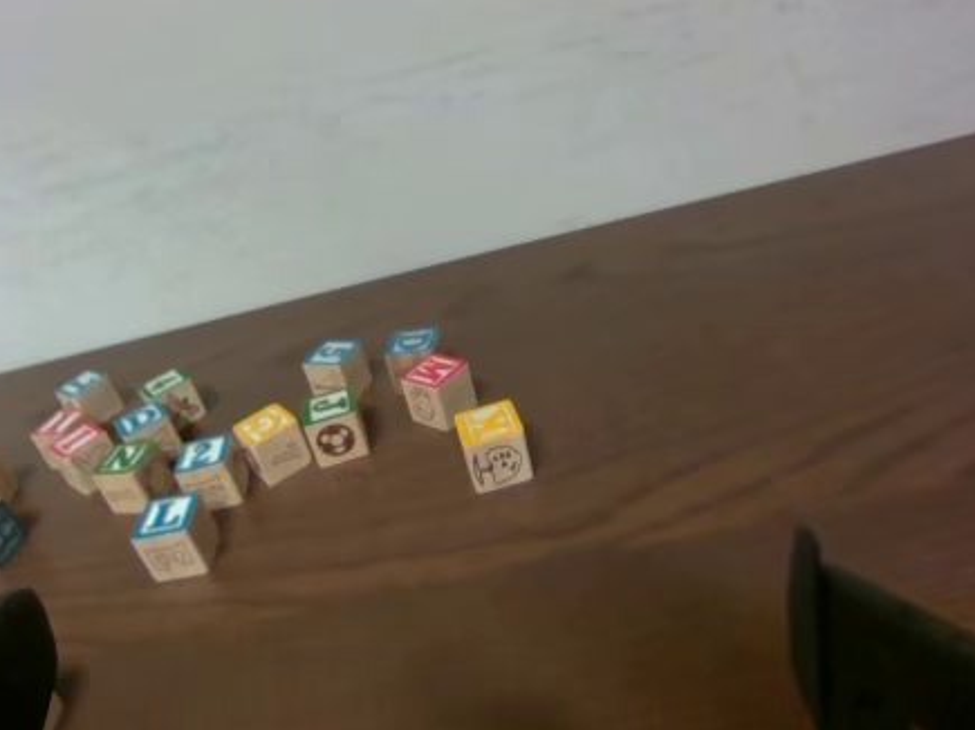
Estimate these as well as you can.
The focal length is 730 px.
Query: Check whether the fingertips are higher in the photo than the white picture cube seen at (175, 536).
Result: no
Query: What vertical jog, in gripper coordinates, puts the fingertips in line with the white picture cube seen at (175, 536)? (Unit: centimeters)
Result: 14.5 down
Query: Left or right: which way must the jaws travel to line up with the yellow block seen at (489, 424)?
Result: right
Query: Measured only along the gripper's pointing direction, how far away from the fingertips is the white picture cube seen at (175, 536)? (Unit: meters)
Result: 0.217
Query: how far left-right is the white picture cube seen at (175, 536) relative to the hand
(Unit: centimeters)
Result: 11.3 left
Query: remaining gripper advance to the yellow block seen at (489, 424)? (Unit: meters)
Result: 0.247
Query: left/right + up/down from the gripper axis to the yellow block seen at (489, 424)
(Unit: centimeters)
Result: 4.0 right; 9.9 down
